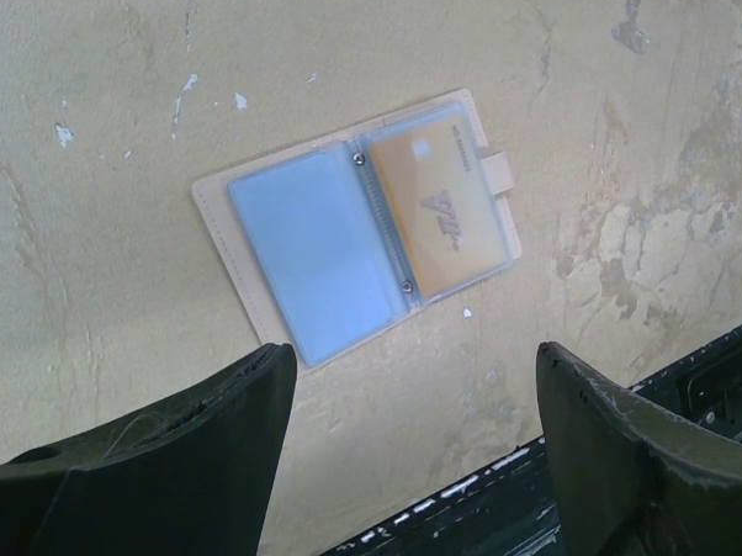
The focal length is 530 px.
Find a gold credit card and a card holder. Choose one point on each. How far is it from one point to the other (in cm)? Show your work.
Gold credit card: at (424, 158), depth ≈ 27.2 cm
Card holder: at (359, 222), depth ≈ 26.1 cm
Offset in the image plane ≈ 4.6 cm
Depth offset = 27.2 − 26.1 = 1.1 cm
Straight-line distance = √(offset in the image plane² + depth offset²) = √(4.6² + 1.1²) = 4.7 cm
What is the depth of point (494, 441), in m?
0.33
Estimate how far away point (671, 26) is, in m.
0.39
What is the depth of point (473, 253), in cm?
28.9
